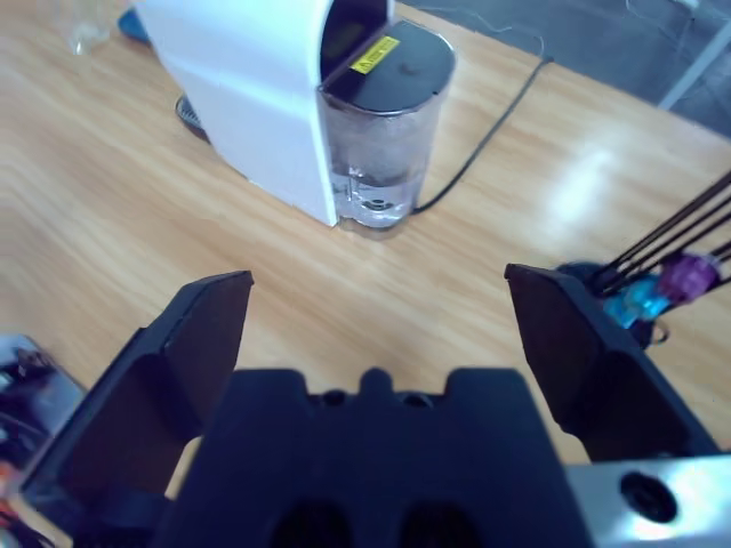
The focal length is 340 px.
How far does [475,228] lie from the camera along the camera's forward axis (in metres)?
0.387

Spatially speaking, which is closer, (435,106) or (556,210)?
(435,106)

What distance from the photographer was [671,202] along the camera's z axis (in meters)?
0.403

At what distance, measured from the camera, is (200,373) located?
0.279 feet

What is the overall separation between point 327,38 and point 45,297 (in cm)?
37.9

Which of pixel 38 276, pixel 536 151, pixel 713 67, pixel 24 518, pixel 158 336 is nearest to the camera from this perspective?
pixel 158 336

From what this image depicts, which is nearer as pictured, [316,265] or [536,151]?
[316,265]

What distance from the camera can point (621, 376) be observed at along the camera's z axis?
0.234ft

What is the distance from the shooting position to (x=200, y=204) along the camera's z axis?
39.4 centimetres

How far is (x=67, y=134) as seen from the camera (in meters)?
0.435

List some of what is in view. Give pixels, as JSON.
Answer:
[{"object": "black cable", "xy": [493, 129]}]

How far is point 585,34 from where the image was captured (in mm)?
1791

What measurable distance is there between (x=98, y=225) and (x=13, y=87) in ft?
1.104

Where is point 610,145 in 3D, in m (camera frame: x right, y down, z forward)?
(0.307, -0.189, 0.439)

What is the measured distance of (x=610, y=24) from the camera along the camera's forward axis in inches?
72.47

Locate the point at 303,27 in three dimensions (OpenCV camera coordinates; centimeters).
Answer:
(-4.4, -16.2, 20.7)

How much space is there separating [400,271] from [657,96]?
2.053m

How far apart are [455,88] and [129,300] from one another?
489mm
